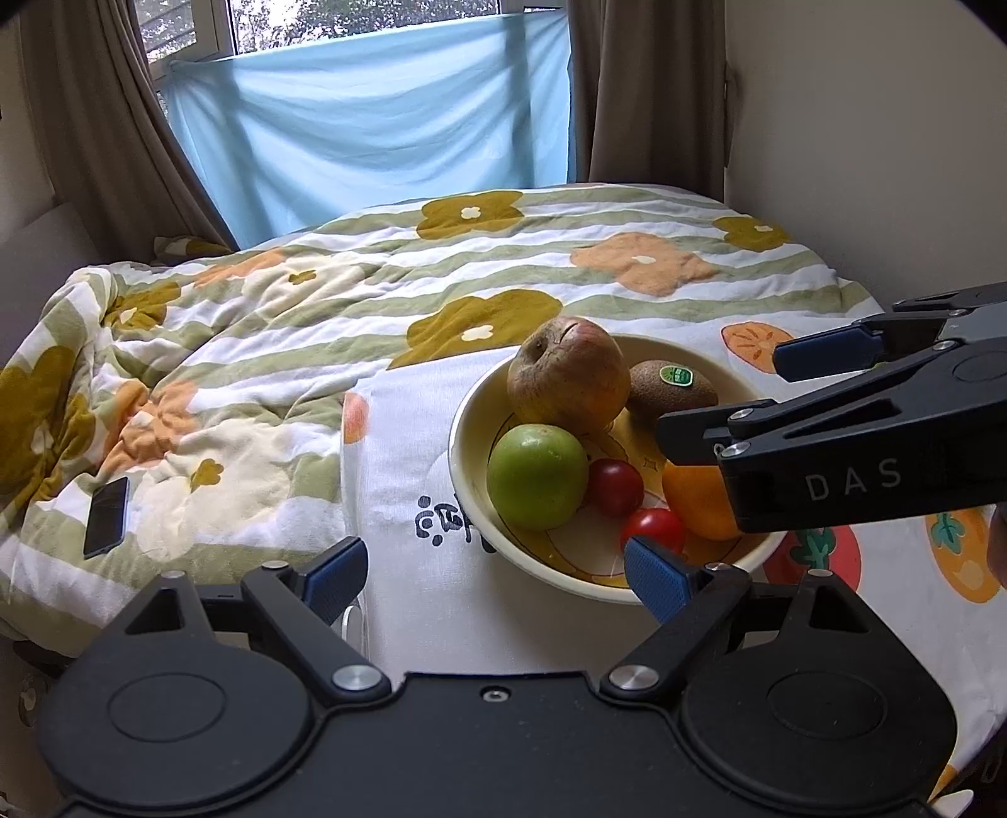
Between the green apple and the red tomato at x=613, y=481, which is tinier in actual size?
(A) the green apple (B) the red tomato
(B)
Picture the camera frozen in place: which way must the sticker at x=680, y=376 move to reach the horizontal centre of the image?
(A) right (B) left
(B)
How should the red tomato at x=613, y=481 be displaced, using the camera's left/right, up/down and forward/back directions, so that it sits where the green apple at x=536, y=472 is?
(A) right: 4.1 centimeters, up: 0.6 centimeters, back: 1.4 centimeters (B) left: 4.1 centimeters, up: 0.6 centimeters, back: 1.4 centimeters
(B)
